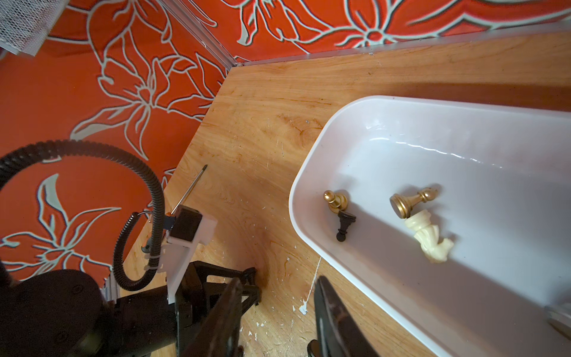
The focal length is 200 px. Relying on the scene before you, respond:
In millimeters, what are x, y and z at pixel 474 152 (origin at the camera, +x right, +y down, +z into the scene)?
(187, -19, 192)

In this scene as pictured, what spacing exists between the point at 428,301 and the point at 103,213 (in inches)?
30.84

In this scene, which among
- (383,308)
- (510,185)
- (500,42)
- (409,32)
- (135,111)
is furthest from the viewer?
(135,111)

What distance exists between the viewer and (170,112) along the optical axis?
2.115 feet

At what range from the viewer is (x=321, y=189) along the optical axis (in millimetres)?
262

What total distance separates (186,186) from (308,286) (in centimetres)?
43.3

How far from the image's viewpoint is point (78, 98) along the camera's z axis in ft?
1.652

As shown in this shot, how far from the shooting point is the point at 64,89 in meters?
0.483

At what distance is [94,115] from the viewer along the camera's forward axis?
0.531 metres

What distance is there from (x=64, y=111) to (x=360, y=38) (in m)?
0.694

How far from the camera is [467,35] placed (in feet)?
0.816

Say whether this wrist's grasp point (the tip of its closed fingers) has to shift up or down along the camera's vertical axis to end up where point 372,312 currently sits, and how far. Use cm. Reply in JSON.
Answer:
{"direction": "down", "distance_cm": 8.0}

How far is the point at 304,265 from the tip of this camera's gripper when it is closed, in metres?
0.184

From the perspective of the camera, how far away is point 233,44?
61.8cm

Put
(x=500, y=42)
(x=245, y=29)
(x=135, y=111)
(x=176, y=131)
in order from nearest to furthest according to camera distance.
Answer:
(x=500, y=42) → (x=245, y=29) → (x=135, y=111) → (x=176, y=131)

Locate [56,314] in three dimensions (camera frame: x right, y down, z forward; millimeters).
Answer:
(-166, 98, 149)

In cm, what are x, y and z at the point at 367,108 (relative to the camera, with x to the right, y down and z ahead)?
(10.1, -7.0, 22.9)

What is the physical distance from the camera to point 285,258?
28.7 cm

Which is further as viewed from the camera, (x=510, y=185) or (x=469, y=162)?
(x=469, y=162)

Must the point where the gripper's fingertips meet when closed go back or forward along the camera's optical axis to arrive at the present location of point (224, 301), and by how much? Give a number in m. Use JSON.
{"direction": "back", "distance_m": 0.017}

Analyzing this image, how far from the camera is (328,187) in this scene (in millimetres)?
269

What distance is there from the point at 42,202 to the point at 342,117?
29.15 inches

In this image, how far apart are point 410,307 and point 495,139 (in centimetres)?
15.6

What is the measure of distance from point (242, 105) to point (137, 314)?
456 millimetres

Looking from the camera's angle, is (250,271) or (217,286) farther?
(250,271)

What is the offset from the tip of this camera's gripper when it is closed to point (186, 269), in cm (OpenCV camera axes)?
(-10.1, 4.5, 12.0)

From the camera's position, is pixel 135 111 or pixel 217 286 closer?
pixel 217 286
